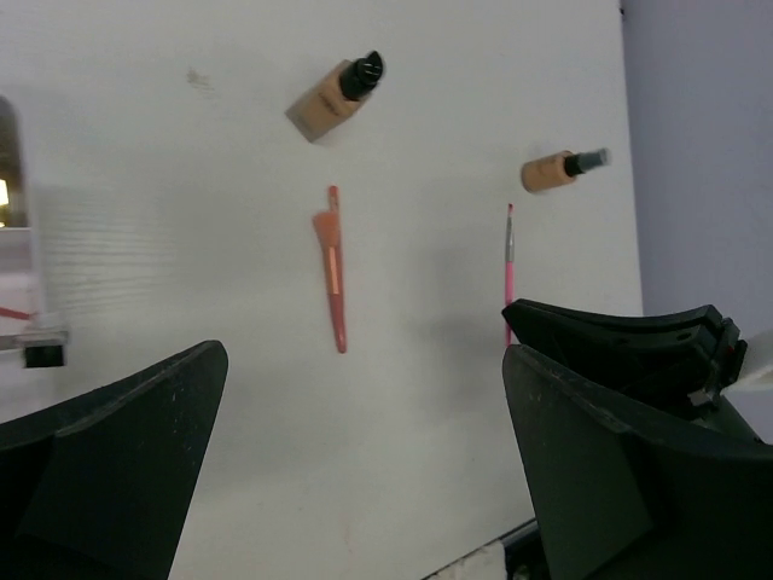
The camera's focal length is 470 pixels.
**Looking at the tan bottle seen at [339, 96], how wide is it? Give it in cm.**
3.1 centimetres

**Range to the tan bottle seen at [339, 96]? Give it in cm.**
32.7 centimetres

